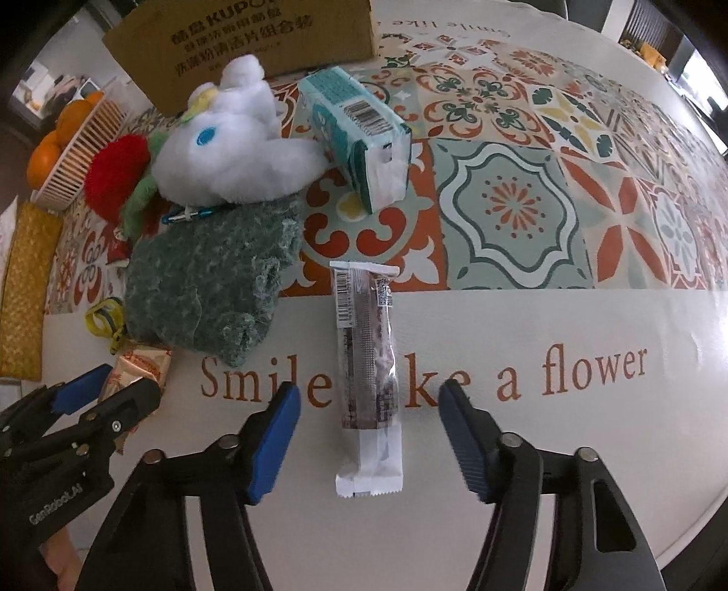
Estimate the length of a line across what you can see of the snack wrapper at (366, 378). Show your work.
Actual span: about 2.5 cm
Endpoints: (339, 379), (396, 377)
Span in pixels = sqrt((396 - 339)^2 + (379 - 377)^2) = 57 px
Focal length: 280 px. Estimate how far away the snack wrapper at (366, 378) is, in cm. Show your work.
Distance = focal length * actual span / span in pixels = 280 * 2.5 / 57 = 12.3 cm
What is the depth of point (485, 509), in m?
0.11
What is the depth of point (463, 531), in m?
0.11
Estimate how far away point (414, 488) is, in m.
0.12
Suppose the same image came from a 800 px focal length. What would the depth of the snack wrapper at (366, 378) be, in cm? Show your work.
Distance = focal length * actual span / span in pixels = 800 * 2.5 / 57 = 35.1 cm
